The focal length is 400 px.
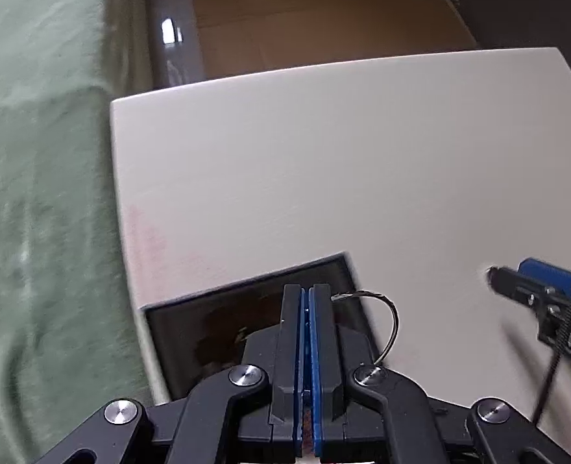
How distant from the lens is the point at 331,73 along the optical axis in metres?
0.29

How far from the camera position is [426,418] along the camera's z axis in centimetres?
6.9

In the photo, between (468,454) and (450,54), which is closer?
(468,454)

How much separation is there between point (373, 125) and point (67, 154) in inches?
9.01

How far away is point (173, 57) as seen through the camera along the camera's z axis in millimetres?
804

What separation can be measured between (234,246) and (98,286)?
0.09 meters

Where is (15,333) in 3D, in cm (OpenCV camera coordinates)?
(-18.2, 7.3, 22.0)

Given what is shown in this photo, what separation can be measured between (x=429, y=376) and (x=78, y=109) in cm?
31.8

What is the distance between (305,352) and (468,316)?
0.20 metres

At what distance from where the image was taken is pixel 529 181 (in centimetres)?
28.4

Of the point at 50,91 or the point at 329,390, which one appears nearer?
the point at 329,390

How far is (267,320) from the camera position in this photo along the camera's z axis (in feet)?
0.70

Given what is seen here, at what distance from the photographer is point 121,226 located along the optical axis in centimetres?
25.0

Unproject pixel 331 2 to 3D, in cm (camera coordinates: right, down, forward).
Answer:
(11.1, -56.9, 87.6)

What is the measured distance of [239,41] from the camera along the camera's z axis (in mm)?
824

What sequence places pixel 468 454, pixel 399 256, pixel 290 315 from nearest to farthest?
pixel 468 454 < pixel 290 315 < pixel 399 256

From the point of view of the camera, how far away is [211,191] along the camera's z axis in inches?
10.23

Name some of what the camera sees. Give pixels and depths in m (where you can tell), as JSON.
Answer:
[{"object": "black box", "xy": [197, 326], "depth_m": 0.213}, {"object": "thin wire hoop", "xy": [382, 320]}]
